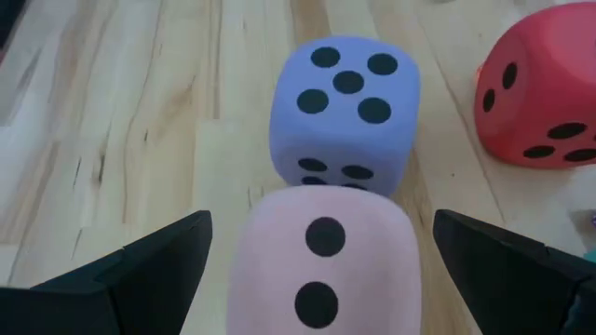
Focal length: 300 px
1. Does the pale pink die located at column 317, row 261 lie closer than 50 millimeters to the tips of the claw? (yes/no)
yes
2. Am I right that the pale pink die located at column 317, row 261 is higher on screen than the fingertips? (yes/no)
No.
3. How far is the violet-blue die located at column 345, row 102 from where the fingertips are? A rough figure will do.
About 3 inches straight-line.
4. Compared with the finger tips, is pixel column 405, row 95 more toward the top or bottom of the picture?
Pixel column 405, row 95 is closer to the top edge than the finger tips.
